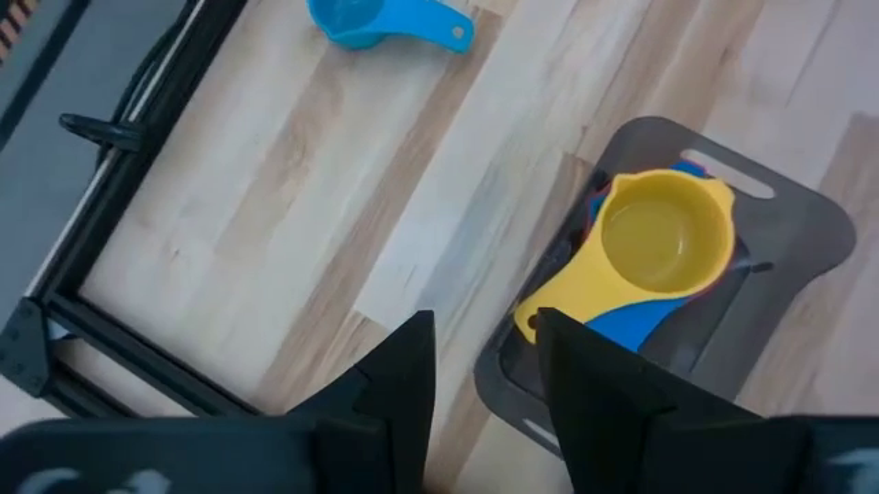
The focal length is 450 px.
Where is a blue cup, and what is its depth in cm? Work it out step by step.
Pixel: (352, 28)
Edges: (316, 22), (472, 26)
Size in the image = √((472 − 316)² + (26 − 22)²) = 156 px
Real size ≈ 12.6 cm
Depth = focal length × real size / size in the image = 450 × 12.6 / 156 = 36.3 cm
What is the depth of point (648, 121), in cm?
26.0
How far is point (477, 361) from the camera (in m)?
0.331
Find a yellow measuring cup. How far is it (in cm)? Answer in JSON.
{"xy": [654, 254], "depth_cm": 30.9}
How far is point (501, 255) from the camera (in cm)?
34.0
